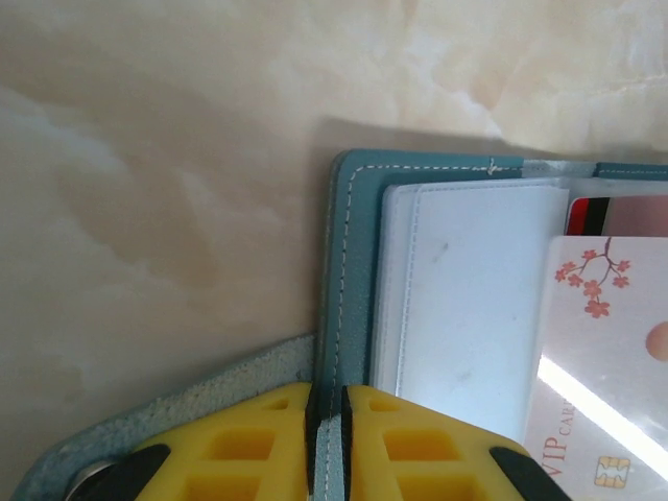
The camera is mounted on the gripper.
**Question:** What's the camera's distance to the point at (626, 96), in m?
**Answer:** It's 0.136 metres away.

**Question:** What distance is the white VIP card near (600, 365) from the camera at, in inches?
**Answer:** The white VIP card near (600, 365) sits about 5.0 inches away.

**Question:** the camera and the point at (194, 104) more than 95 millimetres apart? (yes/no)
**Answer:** No

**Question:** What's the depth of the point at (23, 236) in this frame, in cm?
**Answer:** That's 6.1 centimetres.

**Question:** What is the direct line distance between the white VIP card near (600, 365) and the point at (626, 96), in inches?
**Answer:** About 3.5 inches, straight-line.

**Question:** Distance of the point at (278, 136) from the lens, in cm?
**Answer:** The point at (278, 136) sits about 7.8 centimetres away.

